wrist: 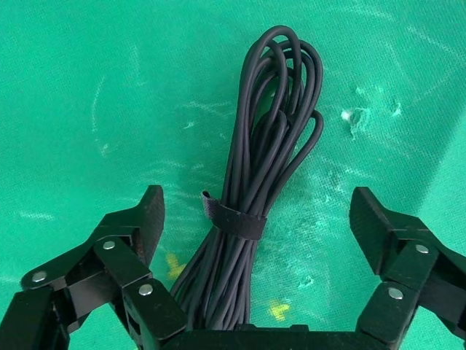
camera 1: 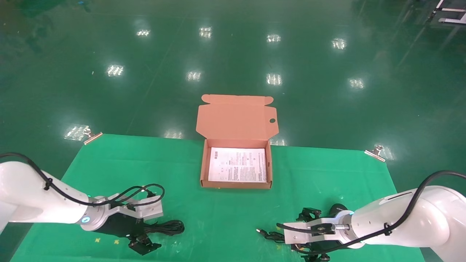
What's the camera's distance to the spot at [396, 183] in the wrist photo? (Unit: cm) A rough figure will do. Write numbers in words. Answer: seventeen centimetres
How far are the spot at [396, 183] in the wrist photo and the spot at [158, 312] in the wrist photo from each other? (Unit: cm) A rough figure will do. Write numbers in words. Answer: fourteen centimetres
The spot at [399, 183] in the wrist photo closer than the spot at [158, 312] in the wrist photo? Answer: no
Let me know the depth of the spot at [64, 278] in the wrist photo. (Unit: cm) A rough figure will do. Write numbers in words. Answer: ten centimetres
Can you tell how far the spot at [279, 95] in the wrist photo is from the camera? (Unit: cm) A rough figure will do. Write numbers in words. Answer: fourteen centimetres
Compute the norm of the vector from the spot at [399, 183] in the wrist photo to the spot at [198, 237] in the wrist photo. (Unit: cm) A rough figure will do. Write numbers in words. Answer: eleven centimetres
